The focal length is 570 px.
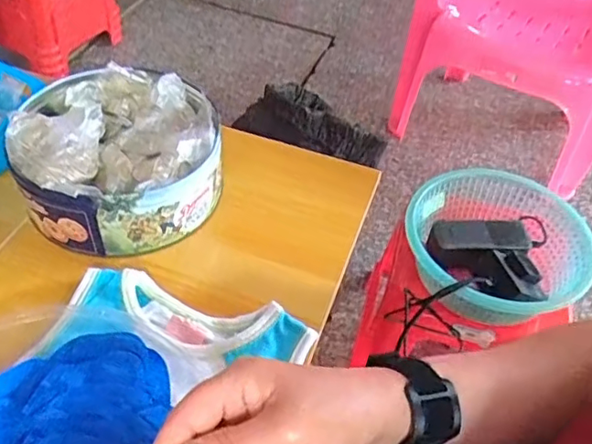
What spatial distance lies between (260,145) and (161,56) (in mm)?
980

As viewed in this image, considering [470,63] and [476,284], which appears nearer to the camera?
[476,284]

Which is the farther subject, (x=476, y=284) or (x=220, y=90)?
(x=220, y=90)

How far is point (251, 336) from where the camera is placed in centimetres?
45.2

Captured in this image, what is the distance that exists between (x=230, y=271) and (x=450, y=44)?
2.942 feet

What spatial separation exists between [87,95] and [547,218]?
0.614 metres

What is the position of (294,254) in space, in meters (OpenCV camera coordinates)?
(-0.002, 0.030, 0.527)

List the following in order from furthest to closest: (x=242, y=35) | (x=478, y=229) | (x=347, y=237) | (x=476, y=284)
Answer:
(x=242, y=35), (x=478, y=229), (x=476, y=284), (x=347, y=237)

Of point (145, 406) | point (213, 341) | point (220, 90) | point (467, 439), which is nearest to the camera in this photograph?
point (467, 439)

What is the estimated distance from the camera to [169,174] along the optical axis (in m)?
0.486

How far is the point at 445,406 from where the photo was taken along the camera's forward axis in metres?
0.338

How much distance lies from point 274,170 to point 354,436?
1.118 ft

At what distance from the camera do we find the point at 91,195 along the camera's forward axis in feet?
1.497

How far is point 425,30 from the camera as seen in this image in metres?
1.211

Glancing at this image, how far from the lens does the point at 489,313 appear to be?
0.705 m

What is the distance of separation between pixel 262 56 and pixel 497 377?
51.76 inches

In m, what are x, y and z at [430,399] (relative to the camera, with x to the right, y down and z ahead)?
(0.077, 0.102, 0.331)

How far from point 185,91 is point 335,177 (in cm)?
17.5

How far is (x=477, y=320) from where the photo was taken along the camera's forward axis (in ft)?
2.394

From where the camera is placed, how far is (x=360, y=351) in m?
1.004

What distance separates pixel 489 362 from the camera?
1.198 ft

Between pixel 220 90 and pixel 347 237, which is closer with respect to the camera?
pixel 347 237

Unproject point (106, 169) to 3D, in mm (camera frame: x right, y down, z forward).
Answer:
(-164, -46, 494)
